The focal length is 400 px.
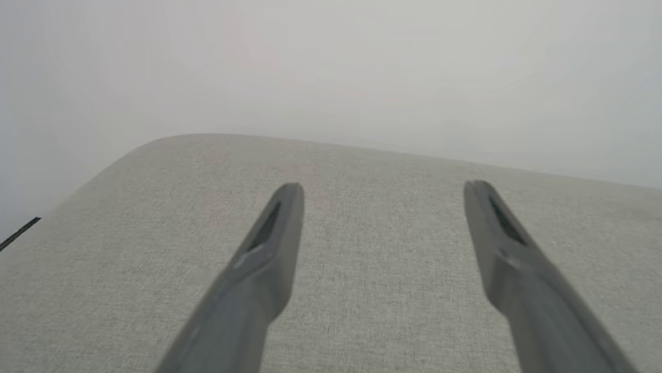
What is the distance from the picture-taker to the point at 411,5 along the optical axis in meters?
0.529

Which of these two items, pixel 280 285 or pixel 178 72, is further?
pixel 178 72

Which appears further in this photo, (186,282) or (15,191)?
(15,191)

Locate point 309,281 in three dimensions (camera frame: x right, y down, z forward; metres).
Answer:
(-0.015, 0.067, 0.308)

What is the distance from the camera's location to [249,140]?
529 millimetres

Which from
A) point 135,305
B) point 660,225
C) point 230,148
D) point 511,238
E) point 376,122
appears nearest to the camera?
point 511,238

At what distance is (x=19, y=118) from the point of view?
67.8cm

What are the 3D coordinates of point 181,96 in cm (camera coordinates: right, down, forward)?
(-22.8, -13.9, 63.8)

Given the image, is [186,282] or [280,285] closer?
[280,285]

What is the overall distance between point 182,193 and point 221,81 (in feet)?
0.880

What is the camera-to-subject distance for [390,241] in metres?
0.344

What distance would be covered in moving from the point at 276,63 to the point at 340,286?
0.398m

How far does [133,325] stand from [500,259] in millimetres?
266

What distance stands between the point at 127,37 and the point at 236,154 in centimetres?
27.0

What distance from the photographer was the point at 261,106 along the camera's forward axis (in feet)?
2.092

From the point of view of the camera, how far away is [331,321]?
0.279m

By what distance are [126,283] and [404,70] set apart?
17.34 inches

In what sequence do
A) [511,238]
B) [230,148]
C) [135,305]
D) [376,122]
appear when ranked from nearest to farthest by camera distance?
[511,238]
[135,305]
[230,148]
[376,122]

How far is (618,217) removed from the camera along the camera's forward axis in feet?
1.253

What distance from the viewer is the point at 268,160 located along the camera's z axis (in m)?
0.474

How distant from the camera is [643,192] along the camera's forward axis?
43.1 cm

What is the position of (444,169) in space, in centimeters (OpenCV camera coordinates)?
(13.2, -2.0, 46.3)

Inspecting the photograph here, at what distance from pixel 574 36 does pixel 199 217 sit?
54.6 cm
